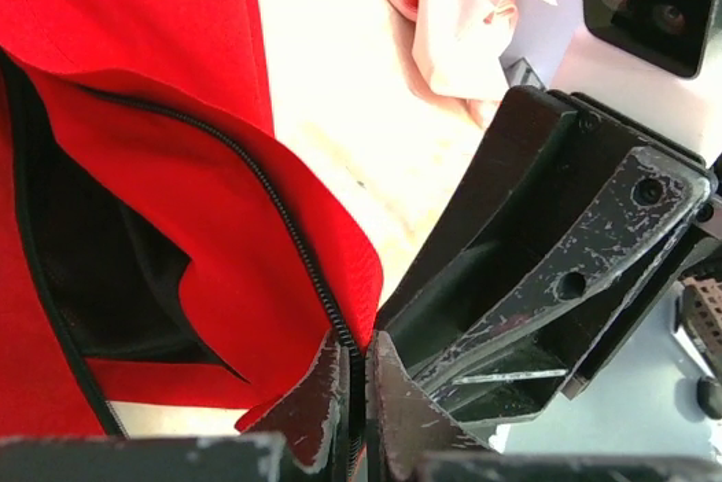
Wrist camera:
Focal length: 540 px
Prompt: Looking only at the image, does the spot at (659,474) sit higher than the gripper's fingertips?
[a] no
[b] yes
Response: [a]

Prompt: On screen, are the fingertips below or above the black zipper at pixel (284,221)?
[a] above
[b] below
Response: [b]

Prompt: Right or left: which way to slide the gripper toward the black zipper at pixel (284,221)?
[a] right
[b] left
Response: [b]

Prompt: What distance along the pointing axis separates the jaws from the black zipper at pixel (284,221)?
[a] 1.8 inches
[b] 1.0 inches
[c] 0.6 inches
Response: [b]

